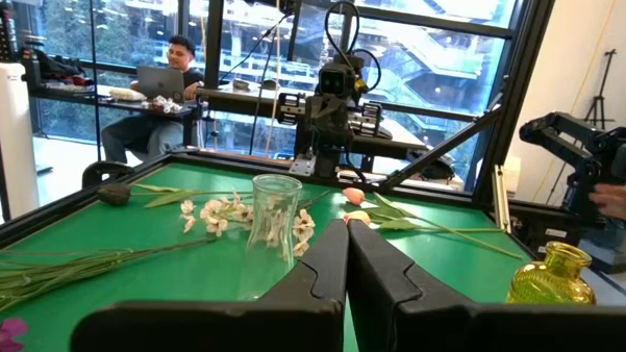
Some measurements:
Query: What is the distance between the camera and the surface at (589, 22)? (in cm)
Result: 265
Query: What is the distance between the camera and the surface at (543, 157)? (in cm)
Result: 315
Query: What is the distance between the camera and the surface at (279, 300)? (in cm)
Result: 6
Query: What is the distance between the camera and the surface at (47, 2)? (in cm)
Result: 311
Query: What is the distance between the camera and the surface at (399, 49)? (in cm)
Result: 336
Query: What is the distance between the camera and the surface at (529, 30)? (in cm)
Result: 65
